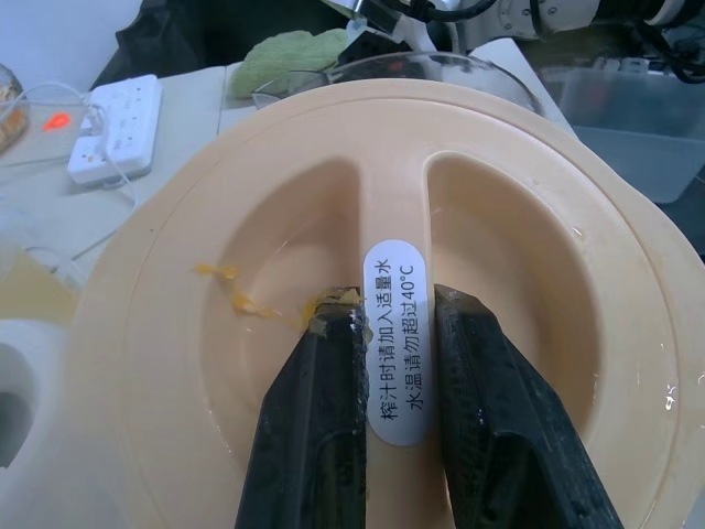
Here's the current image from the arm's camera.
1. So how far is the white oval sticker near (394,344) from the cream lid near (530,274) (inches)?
About 2 in, straight-line.
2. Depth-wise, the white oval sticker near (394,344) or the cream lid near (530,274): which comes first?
I'd say the white oval sticker.
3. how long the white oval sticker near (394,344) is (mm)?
About 42 mm.
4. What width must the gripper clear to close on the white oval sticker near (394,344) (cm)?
The white oval sticker near (394,344): about 1 cm.
